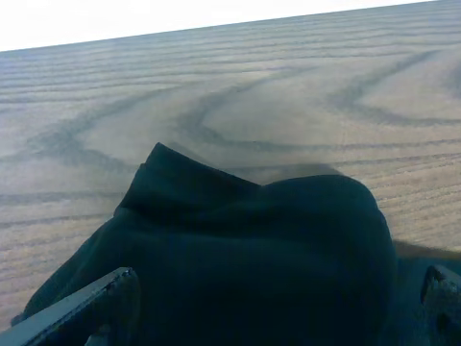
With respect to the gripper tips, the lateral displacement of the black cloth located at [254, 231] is 1.1 cm left.
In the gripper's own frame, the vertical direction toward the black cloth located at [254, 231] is down.
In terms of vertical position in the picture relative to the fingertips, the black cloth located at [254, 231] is further up.
